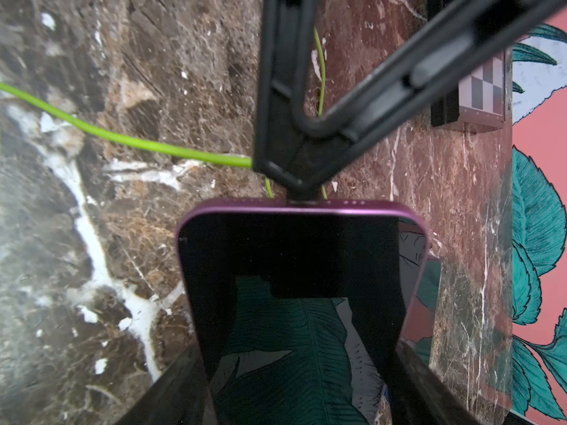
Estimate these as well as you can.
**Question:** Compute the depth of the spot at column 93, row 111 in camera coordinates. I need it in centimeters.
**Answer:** The spot at column 93, row 111 sits about 11.4 cm away.

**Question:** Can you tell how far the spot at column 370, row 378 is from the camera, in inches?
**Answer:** It's roughly 3.4 in from the lens.

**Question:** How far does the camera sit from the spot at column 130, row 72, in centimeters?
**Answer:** Somewhere near 12.1 cm.

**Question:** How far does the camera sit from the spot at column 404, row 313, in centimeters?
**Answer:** Roughly 7.4 cm from the viewpoint.

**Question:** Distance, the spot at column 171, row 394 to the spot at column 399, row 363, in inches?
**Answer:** I get 2.9 in.

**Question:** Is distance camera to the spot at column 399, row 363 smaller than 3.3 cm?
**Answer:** No

